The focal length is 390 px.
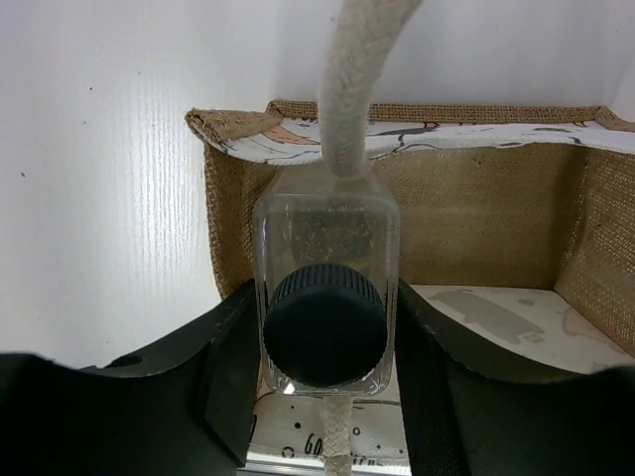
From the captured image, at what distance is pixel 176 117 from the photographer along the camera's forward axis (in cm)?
26.1

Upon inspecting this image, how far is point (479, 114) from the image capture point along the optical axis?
0.249 m

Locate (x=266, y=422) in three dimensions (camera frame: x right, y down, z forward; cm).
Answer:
(-2.3, 7.7, 16.0)

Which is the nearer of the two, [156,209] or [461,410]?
[461,410]

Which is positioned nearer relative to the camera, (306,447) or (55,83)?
(306,447)

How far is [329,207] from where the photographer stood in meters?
0.116

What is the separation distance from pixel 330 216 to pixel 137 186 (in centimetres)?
21.4

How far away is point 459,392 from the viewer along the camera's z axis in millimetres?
66

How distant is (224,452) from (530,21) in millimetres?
275

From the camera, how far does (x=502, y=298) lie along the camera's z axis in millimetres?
252

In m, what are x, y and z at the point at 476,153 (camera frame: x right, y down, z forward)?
(0.103, -0.057, 0.259)

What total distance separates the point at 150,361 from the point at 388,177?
0.702ft

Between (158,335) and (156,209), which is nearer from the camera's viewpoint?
(156,209)

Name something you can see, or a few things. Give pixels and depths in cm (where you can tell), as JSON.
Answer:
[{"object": "bag", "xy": [476, 212], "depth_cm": 27.1}, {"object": "clear bottle", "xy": [326, 249]}]

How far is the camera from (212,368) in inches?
3.16

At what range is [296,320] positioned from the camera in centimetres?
10.4

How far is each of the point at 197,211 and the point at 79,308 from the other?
137mm

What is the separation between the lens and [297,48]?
0.244 metres
